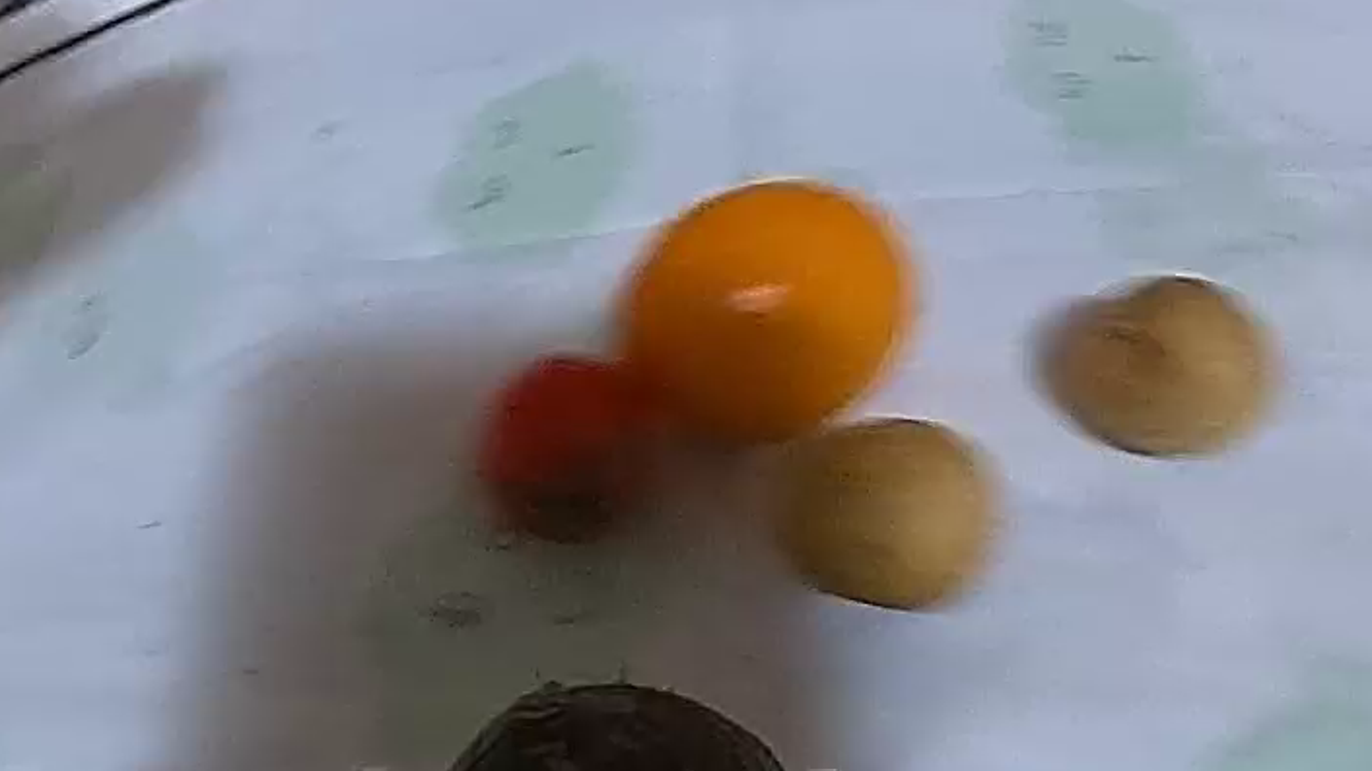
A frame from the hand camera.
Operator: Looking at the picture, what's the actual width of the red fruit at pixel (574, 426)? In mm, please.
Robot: I'd say 24 millimeters.
